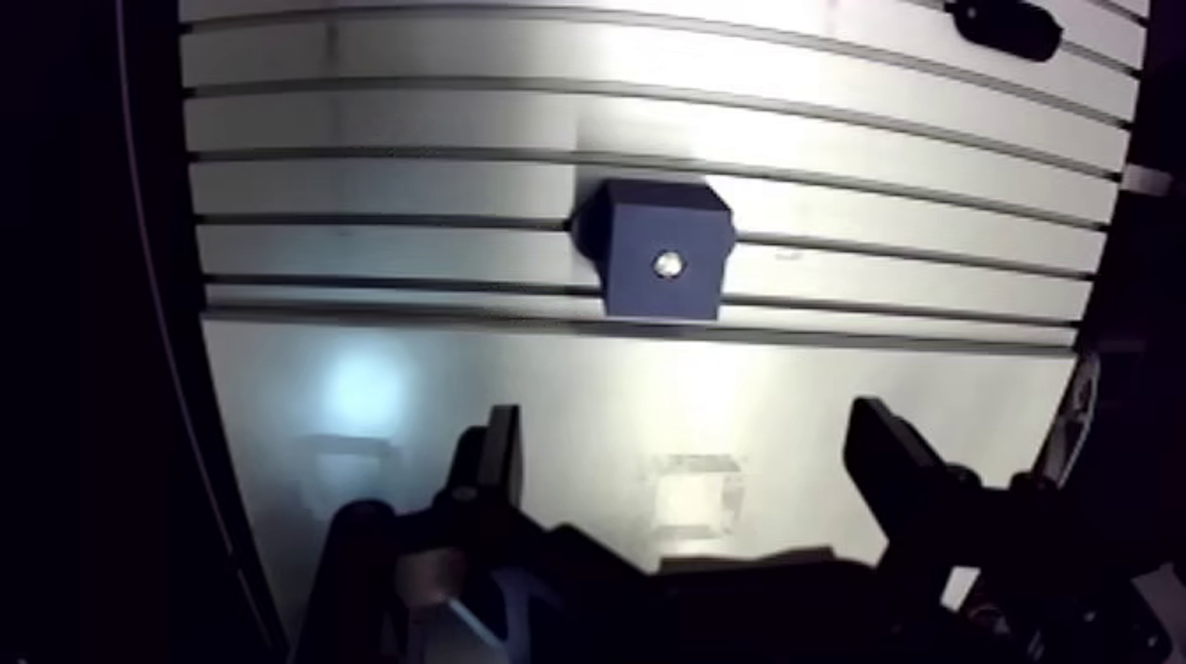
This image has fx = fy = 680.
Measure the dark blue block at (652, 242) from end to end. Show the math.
Real span ≈ 9.0 cm
Endpoints: (650, 317), (655, 183)
Span in the image = √((655 - 650)² + (317 - 183)²) = 134 px
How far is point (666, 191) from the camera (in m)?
0.441
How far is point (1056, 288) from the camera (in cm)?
50.4
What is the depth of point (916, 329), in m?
0.521
